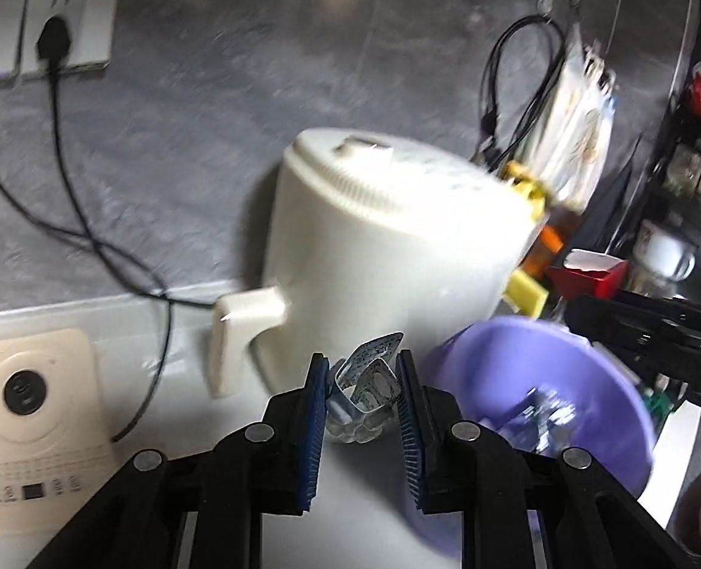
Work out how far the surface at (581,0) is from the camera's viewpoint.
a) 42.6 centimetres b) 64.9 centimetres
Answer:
a
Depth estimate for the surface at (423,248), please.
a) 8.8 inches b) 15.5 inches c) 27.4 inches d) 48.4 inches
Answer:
a
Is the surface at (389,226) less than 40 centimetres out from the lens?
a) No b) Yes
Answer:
b
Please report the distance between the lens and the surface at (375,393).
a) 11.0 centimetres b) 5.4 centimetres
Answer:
a
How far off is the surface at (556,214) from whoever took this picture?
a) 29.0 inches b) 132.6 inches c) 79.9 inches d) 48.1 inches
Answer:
a
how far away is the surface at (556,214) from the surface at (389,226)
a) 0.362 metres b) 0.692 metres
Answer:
b
